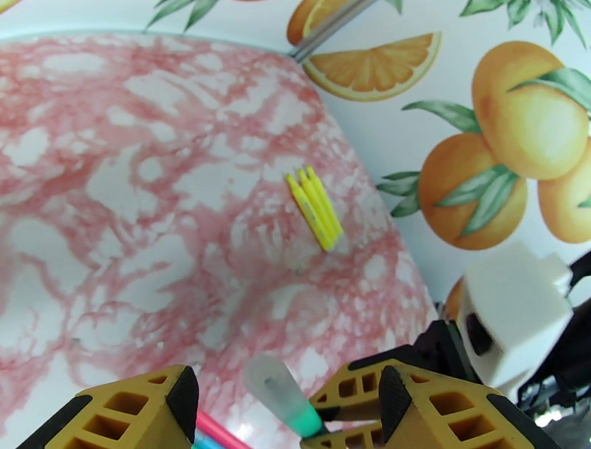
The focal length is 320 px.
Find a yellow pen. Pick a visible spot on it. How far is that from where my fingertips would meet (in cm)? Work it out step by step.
Where the fingertips would meet: pixel (296, 382), depth ~ 9.0 cm
Yellow pen: pixel (312, 220), depth ~ 42.9 cm
Forward = object depth - fingertip depth = 42.9 - 9.0 = 33.9 cm
Right of the fingertips ~ 3.0 cm
Down from the fingertips ~ -5.9 cm
Total distance = sqrt(forward**2 + right**2 + down**2) = sqrt(33.9**2 + 3.0**2 + (-5.9)**2) = 34.5 cm
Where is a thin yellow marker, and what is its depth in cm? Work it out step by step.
Position in the image: (306, 184)
Edges: (300, 169), (334, 241)
Apparent span = sqrt((334 - 300)**2 + (241 - 169)**2) = 80 px
Physical span ~ 11.6 cm
Distance from the camera = focal length * physical span / apparent span = 320 * 11.6 / 80 = 46.4 cm
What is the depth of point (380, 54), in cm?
60.4
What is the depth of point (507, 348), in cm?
7.0
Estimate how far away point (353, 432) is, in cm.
12.5
